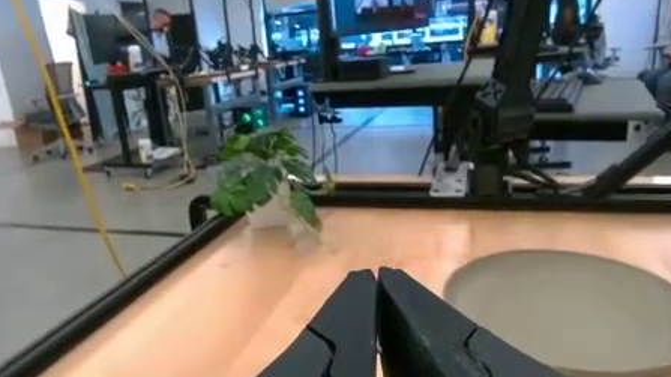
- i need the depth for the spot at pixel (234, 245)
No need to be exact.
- 0.7 metres
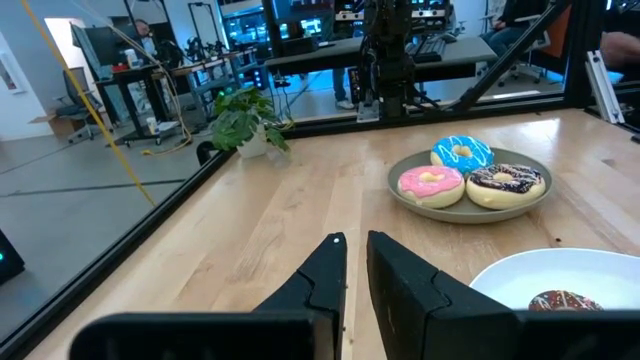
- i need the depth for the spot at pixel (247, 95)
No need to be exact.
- 0.7 metres
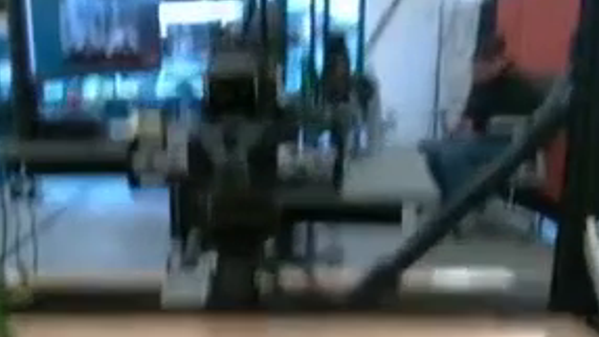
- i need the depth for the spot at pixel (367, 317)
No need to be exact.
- 0.8 metres
